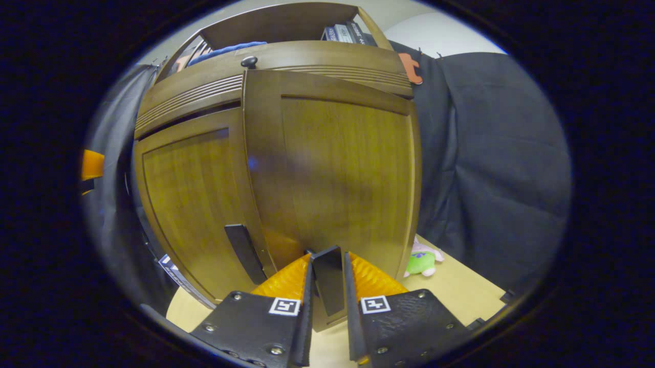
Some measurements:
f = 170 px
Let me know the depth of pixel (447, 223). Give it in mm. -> approximately 901 millimetres
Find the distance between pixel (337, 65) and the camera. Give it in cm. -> approximately 18.9 centimetres
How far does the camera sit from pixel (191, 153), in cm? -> approximately 18.3 centimetres
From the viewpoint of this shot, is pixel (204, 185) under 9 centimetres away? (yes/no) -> no
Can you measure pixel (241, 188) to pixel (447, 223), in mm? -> approximately 1211 millimetres
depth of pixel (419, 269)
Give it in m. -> approximately 0.434 metres
